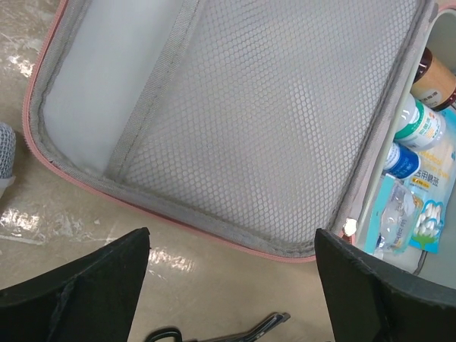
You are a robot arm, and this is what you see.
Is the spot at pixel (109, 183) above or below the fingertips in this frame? above
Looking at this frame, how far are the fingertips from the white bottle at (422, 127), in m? 0.243 metres
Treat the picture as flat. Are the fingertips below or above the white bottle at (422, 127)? below
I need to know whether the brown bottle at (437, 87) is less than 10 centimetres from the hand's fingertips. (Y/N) N
